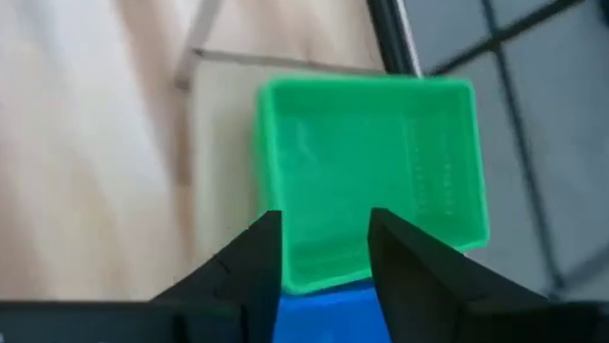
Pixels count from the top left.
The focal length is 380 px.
is the point at <334, 336> more distant from the lens than the point at <491, 287> yes
Which one's further back, the point at <390, 316> or the point at <541, 275>? Answer in a sentence. The point at <541, 275> sits farther back.
Is the point at <371, 290> less than 60 centimetres out from the lens? yes
I need to know: is the point at <129, 73> over 14 centimetres from the camera? yes
